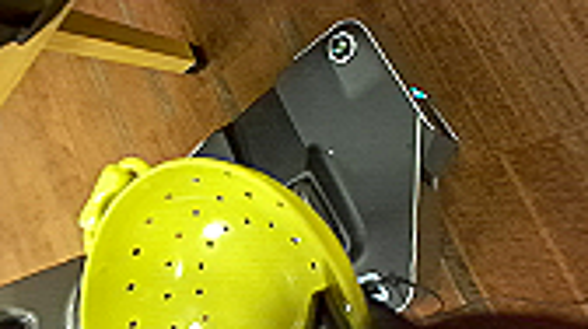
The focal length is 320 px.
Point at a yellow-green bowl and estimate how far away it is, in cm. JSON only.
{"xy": [211, 253], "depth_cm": 16.8}
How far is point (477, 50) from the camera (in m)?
0.734
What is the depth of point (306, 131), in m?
0.654
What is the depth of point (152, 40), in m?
0.935
